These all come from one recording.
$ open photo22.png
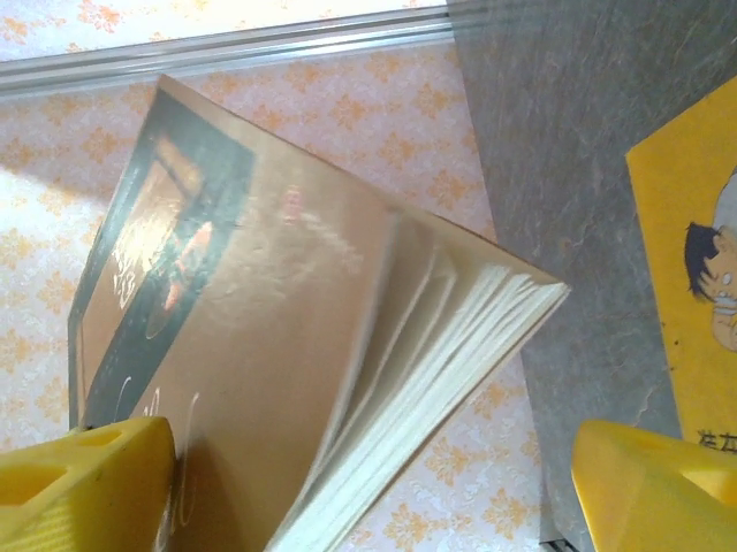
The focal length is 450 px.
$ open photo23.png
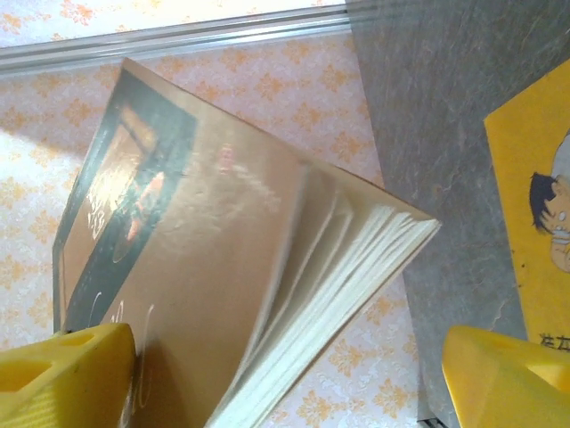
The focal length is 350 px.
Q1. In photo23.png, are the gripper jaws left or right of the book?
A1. Left.

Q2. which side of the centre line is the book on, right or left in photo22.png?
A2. Right.

